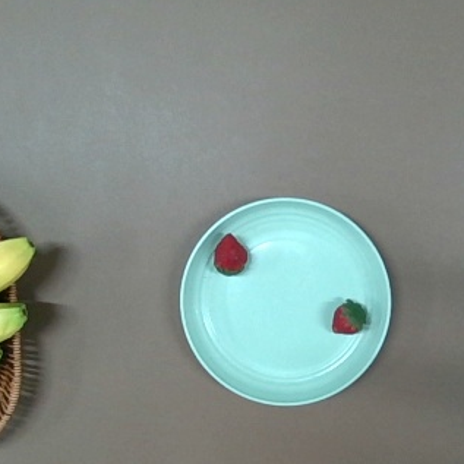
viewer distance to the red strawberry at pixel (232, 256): 52.2 centimeters
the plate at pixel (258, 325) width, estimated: 19.8 centimeters
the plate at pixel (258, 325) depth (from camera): 55.6 centimeters
